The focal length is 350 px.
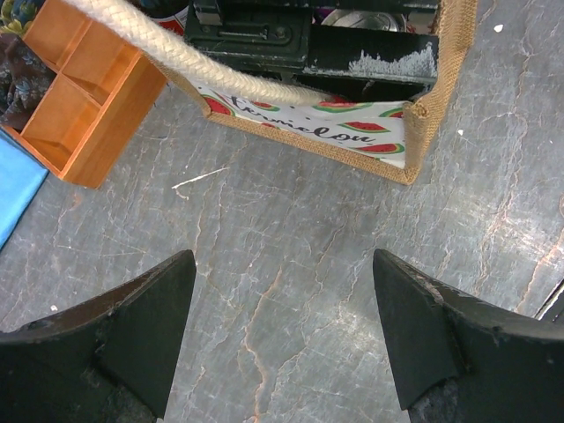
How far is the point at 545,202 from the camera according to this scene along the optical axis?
26.5 centimetres

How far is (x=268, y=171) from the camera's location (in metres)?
0.34

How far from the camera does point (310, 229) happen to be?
0.32m

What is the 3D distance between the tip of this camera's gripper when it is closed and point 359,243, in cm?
16.6

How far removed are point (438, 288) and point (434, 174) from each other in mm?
217

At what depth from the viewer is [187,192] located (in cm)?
36.2

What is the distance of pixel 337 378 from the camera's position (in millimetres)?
290

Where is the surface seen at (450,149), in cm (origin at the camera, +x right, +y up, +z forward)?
(13.9, 5.2, 29.1)

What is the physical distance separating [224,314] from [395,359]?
237mm

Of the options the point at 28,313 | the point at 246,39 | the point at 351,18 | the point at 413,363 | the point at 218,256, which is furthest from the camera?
the point at 28,313

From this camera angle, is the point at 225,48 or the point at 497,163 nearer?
the point at 225,48

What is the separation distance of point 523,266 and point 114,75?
1.535 feet

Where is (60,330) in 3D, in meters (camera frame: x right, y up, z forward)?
(-0.046, -0.024, 0.069)

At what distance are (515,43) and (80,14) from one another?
1.614 feet

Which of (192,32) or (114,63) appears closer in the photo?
(192,32)

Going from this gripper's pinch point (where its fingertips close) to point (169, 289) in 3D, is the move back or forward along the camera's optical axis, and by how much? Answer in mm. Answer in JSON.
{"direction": "back", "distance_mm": 33}

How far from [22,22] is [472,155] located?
514 millimetres

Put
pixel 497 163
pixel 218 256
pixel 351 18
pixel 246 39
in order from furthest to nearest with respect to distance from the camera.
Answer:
pixel 218 256
pixel 497 163
pixel 351 18
pixel 246 39

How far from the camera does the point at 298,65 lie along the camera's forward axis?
129 millimetres

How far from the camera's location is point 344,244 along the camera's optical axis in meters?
0.31

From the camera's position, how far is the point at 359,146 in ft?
0.90

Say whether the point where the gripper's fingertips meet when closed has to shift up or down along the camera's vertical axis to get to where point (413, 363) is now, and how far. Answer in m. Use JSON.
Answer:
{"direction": "down", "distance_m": 0.026}

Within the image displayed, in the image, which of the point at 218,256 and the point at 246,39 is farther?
the point at 218,256

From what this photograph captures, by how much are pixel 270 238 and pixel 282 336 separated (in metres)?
0.09

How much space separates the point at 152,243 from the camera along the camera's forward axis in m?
0.36

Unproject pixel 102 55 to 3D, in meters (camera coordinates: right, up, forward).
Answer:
(-0.218, 0.184, 0.402)

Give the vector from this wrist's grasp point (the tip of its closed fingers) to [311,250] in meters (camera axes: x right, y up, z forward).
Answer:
(0.024, -0.017, 0.164)
